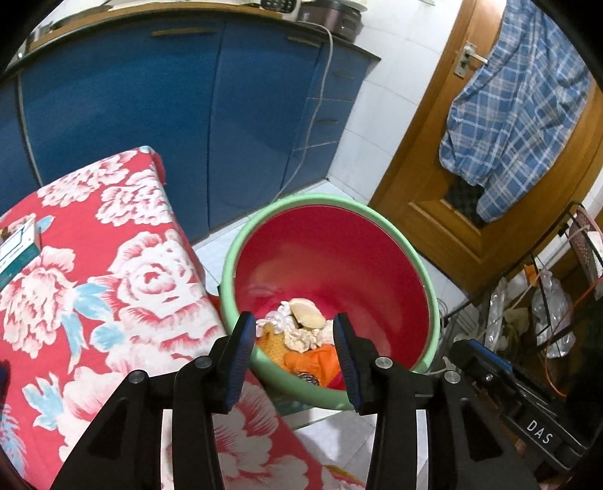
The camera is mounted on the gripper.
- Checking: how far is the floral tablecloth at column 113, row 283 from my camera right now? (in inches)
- 6 inches
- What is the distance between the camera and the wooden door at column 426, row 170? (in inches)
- 34 inches
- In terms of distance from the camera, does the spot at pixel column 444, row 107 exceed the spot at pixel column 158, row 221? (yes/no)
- yes
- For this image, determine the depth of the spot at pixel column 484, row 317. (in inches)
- 22 inches
